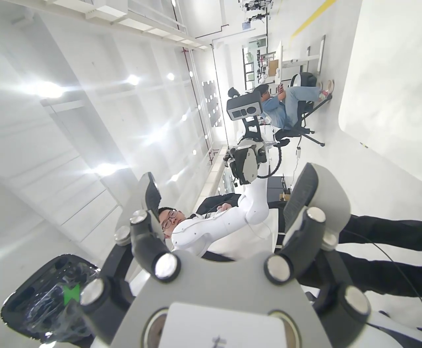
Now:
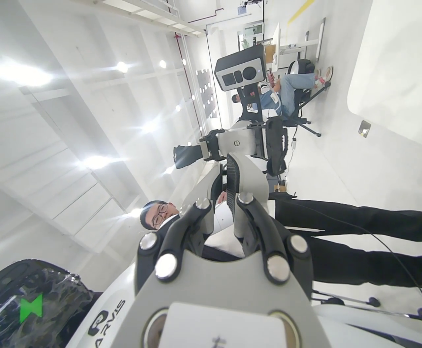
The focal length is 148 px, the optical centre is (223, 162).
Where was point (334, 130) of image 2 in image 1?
[336, 139]
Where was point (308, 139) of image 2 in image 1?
[312, 149]
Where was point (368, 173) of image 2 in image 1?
[371, 183]
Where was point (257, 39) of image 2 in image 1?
[261, 52]
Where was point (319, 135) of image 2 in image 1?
[322, 144]
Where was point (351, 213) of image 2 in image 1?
[352, 222]
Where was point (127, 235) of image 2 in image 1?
hidden
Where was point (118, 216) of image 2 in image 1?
hidden
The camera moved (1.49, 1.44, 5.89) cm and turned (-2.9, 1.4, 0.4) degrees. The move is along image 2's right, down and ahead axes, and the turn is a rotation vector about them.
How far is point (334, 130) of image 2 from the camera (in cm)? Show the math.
In image 1: (336, 139)
Lens distortion: small
Without the rotation = (336, 139) rotated by (2.9, -1.4, -0.4) degrees = (331, 131)
Parallax in x = 331 − 334 = -3 px, too small to triangulate
Depth ≈ 184.1 cm
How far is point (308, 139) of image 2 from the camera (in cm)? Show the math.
In image 1: (312, 149)
Lens distortion: small
Without the rotation = (312, 149) rotated by (2.9, -1.4, -0.4) degrees = (308, 141)
Parallax in y = 141 − 139 = 2 px, too small to triangulate
Depth ≈ 266.7 cm
